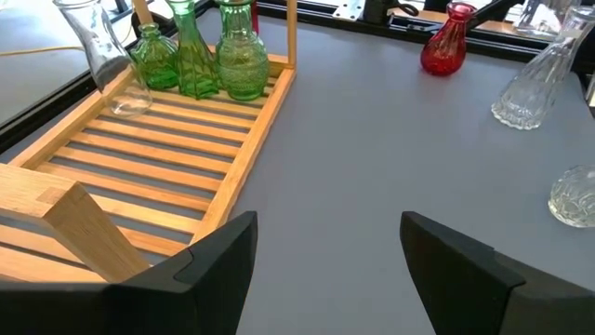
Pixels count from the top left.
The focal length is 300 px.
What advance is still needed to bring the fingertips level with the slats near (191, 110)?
32.1 centimeters.

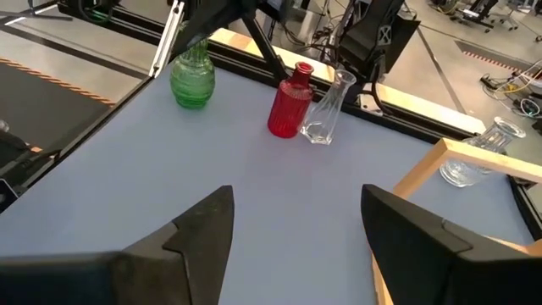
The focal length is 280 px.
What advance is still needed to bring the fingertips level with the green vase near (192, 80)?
35.1 centimeters.

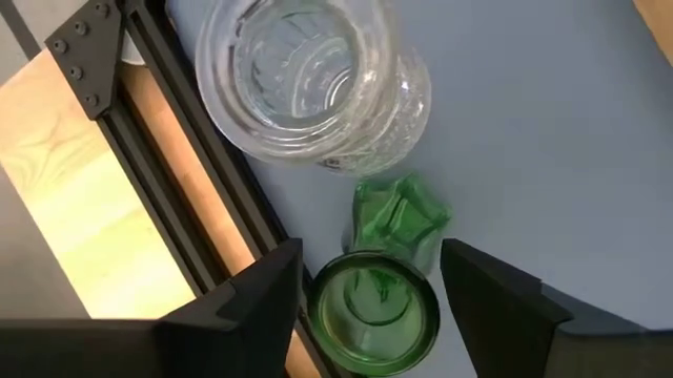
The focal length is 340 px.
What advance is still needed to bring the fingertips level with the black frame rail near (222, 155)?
11.5 centimeters.

